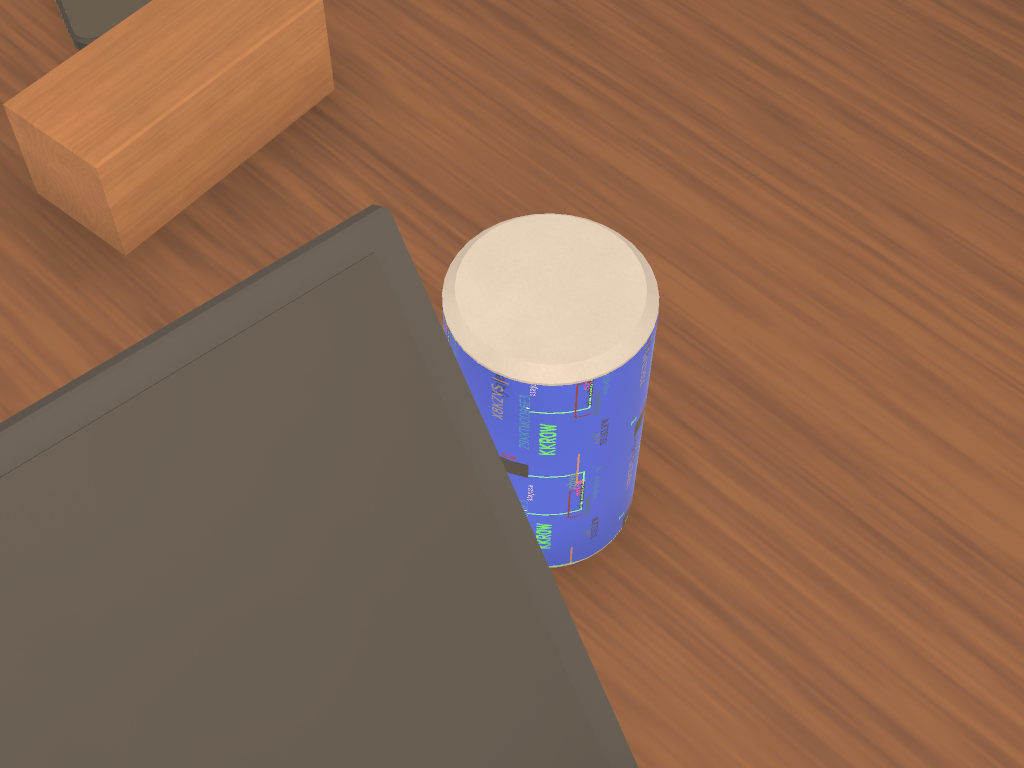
The distance from the block @ (168, 108) to the point at (336, 447) is 0.25 m.
Of the can @ (558, 368) and the block @ (168, 108), the one sitting further away is the block.
The distance between the lens and the point at (336, 447) is 0.38 m.
Of the two, the point at (194, 535) and the point at (663, 531), the one nearest the camera is the point at (194, 535).
